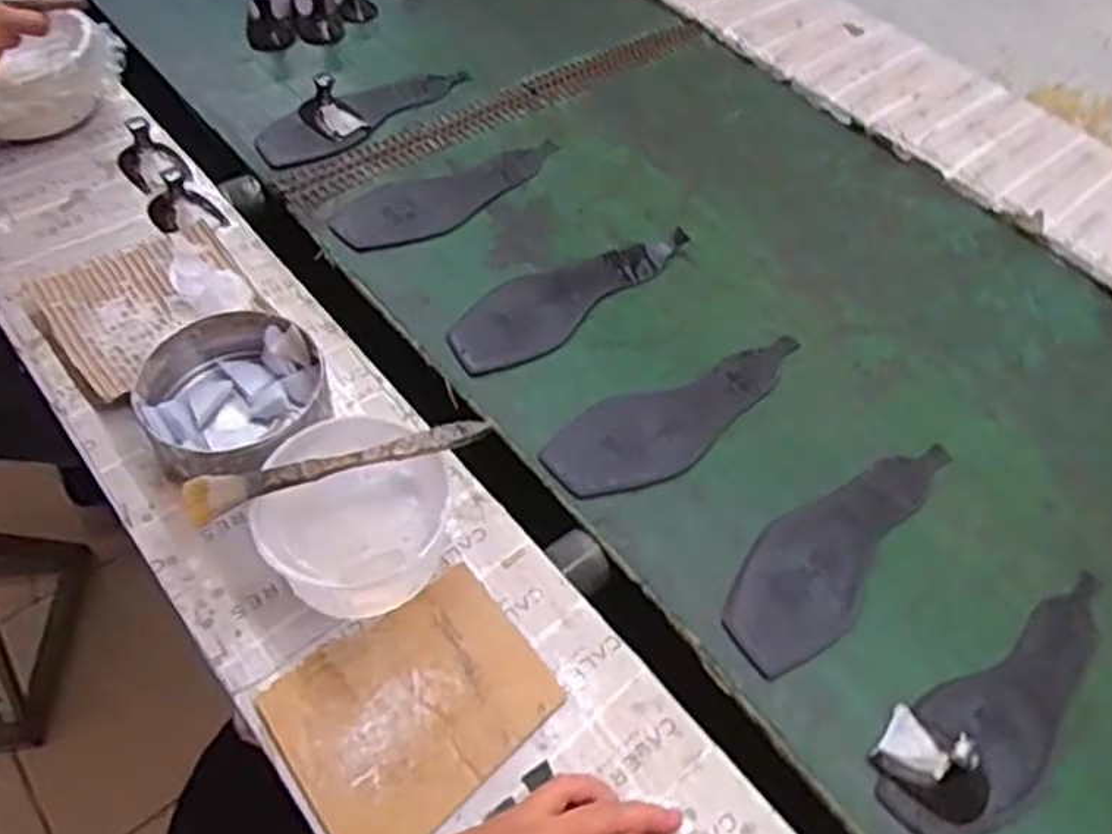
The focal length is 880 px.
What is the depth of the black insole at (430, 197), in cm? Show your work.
Edge pixels: (328, 224), (543, 167)
Physical size across the line of sight ≈ 21.1 cm
Apparent size = √((543 - 328)² + (224 - 167)²) = 222 px
Depth = focal length · physical size / apparent size = 880 · 21.1 / 222 = 83.6 cm
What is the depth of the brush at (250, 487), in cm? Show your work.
Edge pixels: (185, 510), (484, 421)
Physical size across the line of sight ≈ 19.1 cm
Apparent size = √((484 - 185)² + (510 - 421)²) = 312 px
Depth = focal length · physical size / apparent size = 880 · 19.1 / 312 = 53.9 cm
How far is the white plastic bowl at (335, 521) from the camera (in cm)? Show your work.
Edge pixels: (353, 416), (352, 623)
Physical size across the line of sight ≈ 13.0 cm
Apparent size = √((353 - 352)² + (623 - 416)²) = 207 px
Depth = focal length · physical size / apparent size = 880 · 13.0 / 207 = 55.3 cm
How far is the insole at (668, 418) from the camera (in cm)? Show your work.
Edge pixels: (539, 460), (780, 375)
Physical size across the line of sight ≈ 20.0 cm
Apparent size = √((780 - 539)² + (460 - 375)²) = 256 px
Depth = focal length · physical size / apparent size = 880 · 20.0 / 256 = 68.8 cm
